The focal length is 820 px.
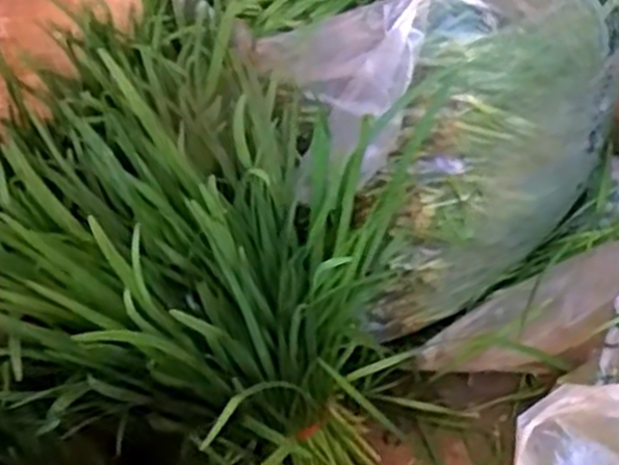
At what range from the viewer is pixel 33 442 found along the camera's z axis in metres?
0.669

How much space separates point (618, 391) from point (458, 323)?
0.306 m

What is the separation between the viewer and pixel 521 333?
81.6 cm

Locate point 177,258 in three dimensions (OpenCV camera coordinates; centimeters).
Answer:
(-9.7, 2.1, 66.9)

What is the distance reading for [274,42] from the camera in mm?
710

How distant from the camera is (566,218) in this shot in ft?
3.079

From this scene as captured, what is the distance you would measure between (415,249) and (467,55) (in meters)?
0.214

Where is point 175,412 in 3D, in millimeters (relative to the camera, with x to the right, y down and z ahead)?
(-102, 144, 689)

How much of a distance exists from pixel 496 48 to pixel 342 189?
0.171 meters

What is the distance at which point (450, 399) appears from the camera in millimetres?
886

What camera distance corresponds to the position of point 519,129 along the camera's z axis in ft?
2.376

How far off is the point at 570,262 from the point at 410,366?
20.6cm

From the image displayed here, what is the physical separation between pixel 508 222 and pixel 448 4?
0.835 feet

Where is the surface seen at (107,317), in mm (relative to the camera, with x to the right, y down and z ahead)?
(-137, 61, 620)

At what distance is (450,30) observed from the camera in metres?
0.657

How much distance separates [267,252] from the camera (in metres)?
0.727

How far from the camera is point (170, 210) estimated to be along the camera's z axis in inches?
24.77

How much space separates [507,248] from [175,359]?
38.6cm
